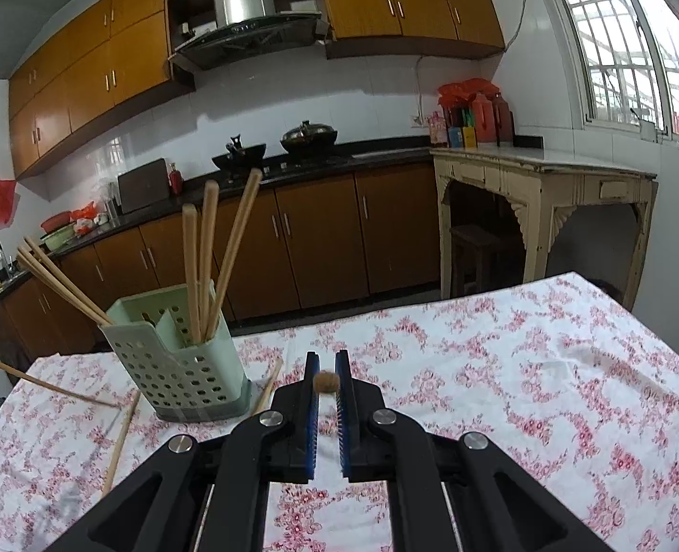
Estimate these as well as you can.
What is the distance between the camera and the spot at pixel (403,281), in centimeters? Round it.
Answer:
Estimated at 160 centimeters.
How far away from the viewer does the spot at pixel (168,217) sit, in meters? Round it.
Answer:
Estimated at 1.29 meters.
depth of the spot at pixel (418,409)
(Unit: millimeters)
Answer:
It's 272 millimeters away.
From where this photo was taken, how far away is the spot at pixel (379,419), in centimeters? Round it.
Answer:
Around 8 centimeters.
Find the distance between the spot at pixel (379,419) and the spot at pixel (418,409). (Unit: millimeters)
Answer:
roughly 228 millimeters
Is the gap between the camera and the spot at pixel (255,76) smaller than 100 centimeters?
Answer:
no
